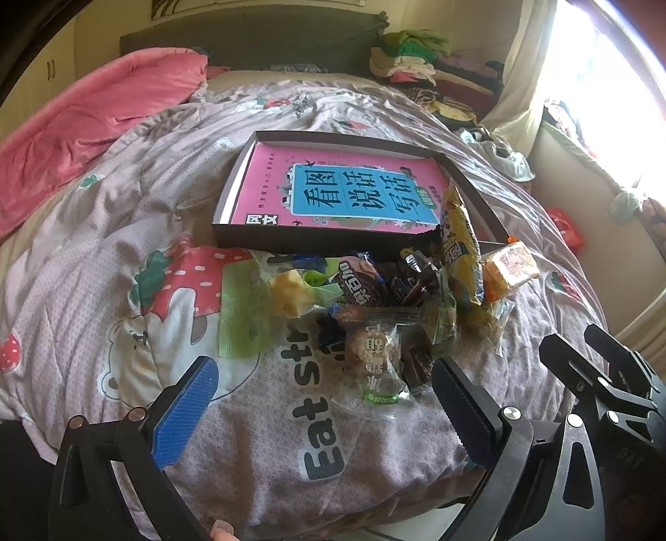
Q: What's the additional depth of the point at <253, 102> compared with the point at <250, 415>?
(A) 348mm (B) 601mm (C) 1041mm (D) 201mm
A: A
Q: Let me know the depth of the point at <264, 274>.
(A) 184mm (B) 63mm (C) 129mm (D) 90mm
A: A
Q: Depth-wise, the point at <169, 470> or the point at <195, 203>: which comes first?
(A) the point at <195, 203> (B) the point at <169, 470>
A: B
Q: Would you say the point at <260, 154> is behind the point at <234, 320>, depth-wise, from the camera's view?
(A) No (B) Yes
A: B
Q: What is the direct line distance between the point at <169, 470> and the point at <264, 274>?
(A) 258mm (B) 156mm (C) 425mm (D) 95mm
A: B
